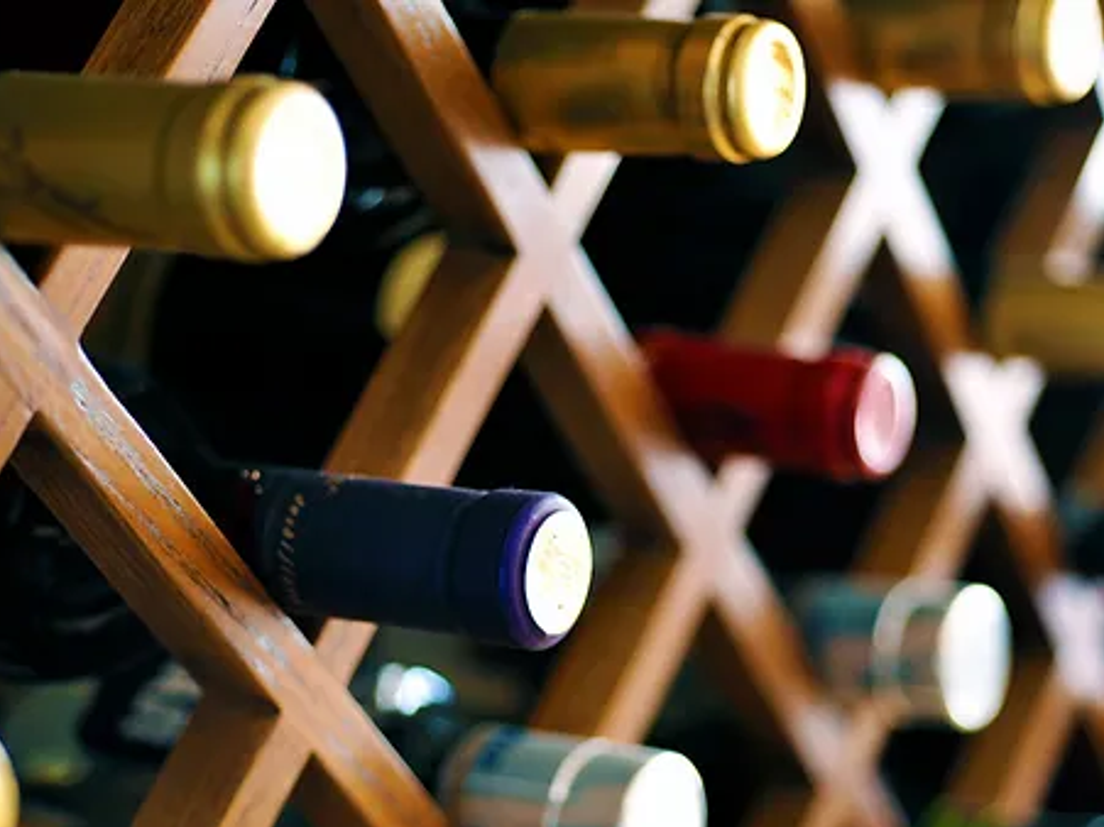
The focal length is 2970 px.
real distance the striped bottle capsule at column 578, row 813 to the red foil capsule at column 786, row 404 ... 3.9 inches
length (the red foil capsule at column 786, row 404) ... 2.2 inches
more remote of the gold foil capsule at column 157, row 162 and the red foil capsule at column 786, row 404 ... The red foil capsule
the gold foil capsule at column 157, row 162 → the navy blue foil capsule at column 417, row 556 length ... 3.4 inches
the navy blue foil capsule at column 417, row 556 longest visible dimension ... 2.4 inches
